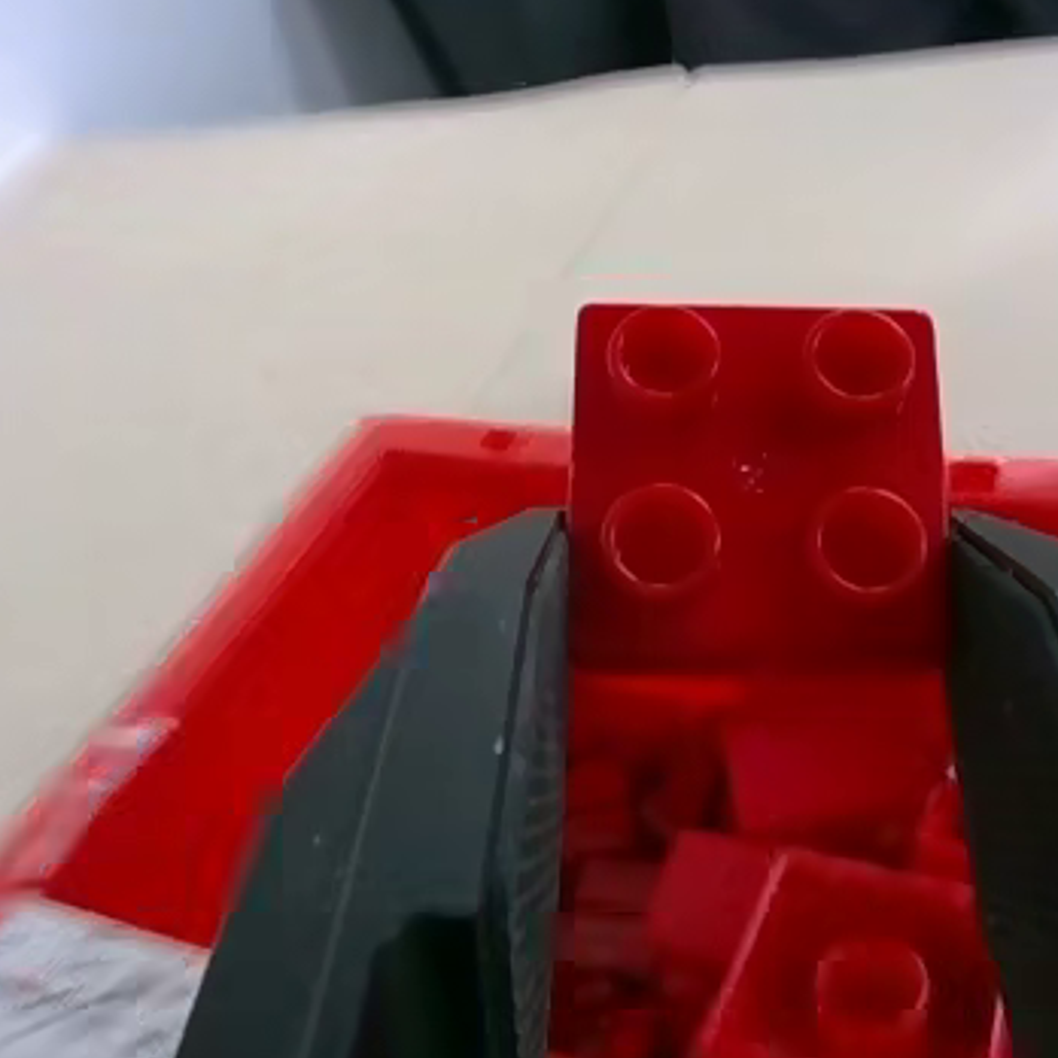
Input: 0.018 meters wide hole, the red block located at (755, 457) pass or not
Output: No
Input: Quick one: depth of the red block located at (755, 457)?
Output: About 0.100 meters
